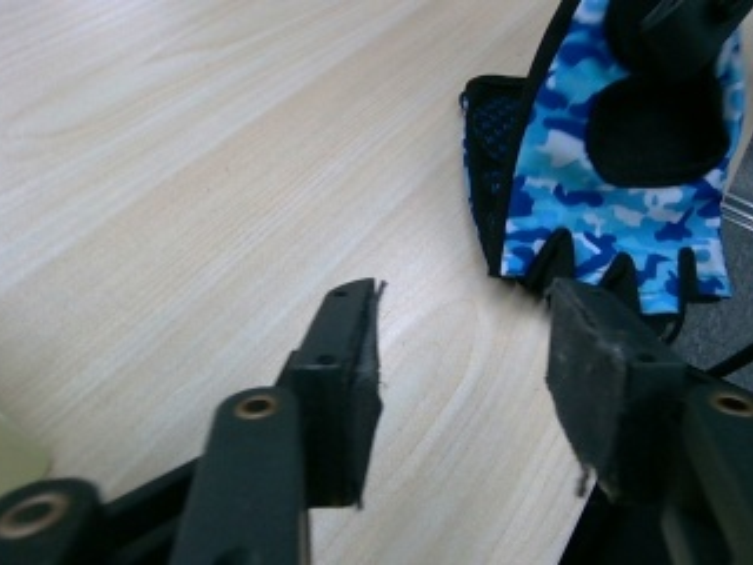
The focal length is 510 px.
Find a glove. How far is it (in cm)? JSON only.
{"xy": [601, 137], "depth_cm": 16.8}
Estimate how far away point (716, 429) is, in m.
0.063
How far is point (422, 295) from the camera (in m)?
0.182
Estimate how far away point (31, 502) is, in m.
0.056
